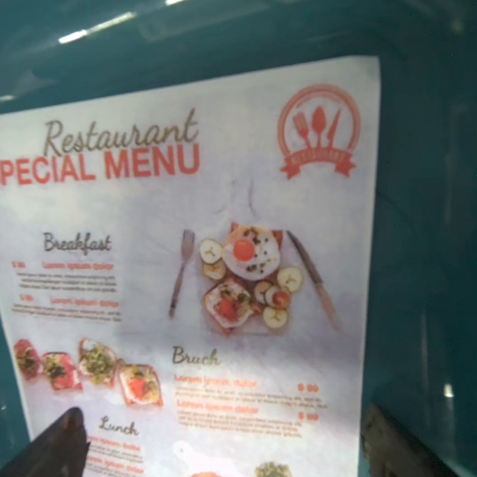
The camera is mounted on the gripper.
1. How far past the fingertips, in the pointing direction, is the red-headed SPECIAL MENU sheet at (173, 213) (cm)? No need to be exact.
2 cm
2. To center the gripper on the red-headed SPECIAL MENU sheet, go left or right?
left
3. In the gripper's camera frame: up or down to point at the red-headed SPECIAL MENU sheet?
up
